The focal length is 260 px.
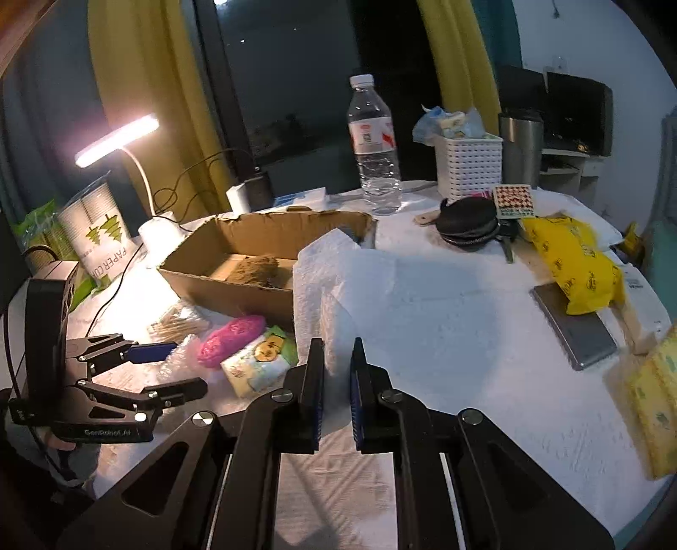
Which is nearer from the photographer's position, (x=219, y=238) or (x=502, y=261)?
(x=502, y=261)

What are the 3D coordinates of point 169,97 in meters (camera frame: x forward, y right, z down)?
(0.464, -0.437, -0.474)

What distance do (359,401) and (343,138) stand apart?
3.183ft

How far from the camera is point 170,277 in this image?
0.923ft

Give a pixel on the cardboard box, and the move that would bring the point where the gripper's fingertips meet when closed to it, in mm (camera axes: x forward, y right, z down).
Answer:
(237, 291), offset (97, -89, -23)

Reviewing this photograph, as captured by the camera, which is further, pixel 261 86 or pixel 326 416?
pixel 261 86

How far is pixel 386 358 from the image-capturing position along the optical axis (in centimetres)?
20.9

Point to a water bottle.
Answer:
(375,148)

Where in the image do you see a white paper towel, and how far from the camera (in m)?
(338,275), 0.132 m

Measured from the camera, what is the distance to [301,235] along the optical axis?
1.063 ft

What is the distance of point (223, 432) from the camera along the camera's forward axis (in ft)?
0.206

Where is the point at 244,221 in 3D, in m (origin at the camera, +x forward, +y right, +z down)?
(0.350, -0.127, -0.078)

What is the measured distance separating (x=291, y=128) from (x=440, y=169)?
607 millimetres

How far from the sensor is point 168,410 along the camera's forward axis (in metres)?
0.194

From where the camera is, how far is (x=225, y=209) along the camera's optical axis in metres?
0.697

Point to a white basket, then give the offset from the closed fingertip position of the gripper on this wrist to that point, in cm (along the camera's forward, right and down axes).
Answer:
(467, 165), offset (21.0, 20.5, -20.8)

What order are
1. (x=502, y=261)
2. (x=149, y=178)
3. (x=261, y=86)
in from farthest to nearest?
1. (x=261, y=86)
2. (x=149, y=178)
3. (x=502, y=261)

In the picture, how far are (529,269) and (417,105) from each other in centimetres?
87.2

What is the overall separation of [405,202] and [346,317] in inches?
14.51

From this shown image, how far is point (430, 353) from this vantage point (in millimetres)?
201

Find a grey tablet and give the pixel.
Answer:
(571,325)

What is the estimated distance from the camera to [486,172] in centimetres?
34.1

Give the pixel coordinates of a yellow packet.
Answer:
[571,262]
